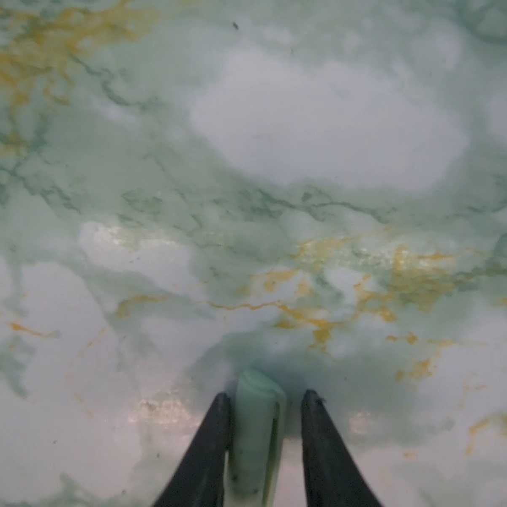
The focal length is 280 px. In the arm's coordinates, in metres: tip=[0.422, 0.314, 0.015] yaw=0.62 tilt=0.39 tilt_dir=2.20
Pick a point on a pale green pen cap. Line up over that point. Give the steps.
Pale green pen cap: pixel (261, 404)
Going straight down, the gripper lands at: (263, 407)
Offset right in the image ≈ -0.001 m
Offset up in the image ≈ 0.004 m
Image right, in the arm's axes = (cos(yaw), sin(yaw)) = (cos(0.62), sin(0.62)) = (0.814, 0.581)
Image up, in the arm's axes = (-sin(yaw), cos(yaw)) = (-0.581, 0.814)
Move = offset right × image right + offset up × image up = -0.001 × (0.814, 0.581) + 0.004 × (-0.581, 0.814) = (-0.003, 0.003) m
Goal = tip + move = (0.422, 0.314) + (-0.003, 0.003) = (0.419, 0.317) m
Length of the move = √((-0.003)² + 0.003²) = 0.004 m
Lined up before the move (within 0.02 m)? 0.004 < 0.02, so yes
